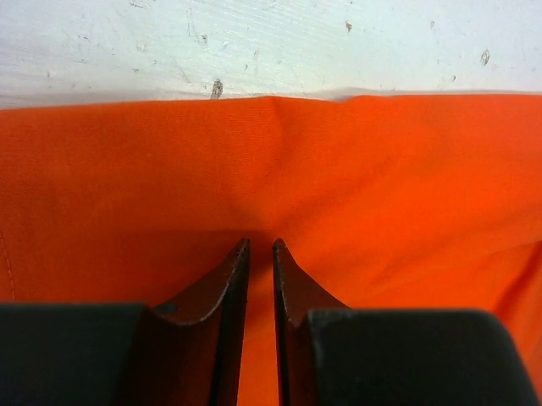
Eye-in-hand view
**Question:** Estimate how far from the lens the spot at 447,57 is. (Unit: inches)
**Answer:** 7.2 in

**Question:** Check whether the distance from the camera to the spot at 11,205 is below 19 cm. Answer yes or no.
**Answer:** Yes

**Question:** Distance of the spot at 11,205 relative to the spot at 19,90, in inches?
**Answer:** 1.6 in

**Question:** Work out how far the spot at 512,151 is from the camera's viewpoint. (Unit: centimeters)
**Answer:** 20.9 cm

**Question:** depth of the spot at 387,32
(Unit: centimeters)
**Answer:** 16.3 cm

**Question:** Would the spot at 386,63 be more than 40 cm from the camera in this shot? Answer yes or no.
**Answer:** No

